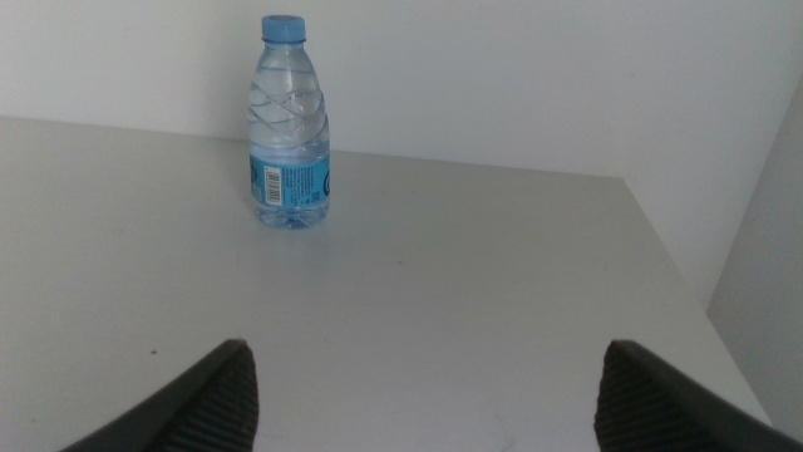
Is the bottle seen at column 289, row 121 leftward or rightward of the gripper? left
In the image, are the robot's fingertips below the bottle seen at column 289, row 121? yes
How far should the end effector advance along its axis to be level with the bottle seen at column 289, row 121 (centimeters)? 35.2 centimeters
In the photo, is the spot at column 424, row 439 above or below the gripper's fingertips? below
